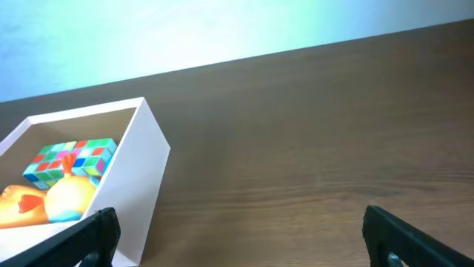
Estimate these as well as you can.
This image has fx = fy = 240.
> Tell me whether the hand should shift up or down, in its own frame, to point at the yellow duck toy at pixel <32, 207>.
down
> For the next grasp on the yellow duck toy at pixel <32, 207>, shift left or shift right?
left
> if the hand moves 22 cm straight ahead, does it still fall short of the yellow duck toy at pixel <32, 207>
no
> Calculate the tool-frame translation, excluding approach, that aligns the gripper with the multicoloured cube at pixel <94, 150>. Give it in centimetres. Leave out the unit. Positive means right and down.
(-19.9, 9.2)
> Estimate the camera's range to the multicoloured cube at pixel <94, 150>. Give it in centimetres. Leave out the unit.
33.6
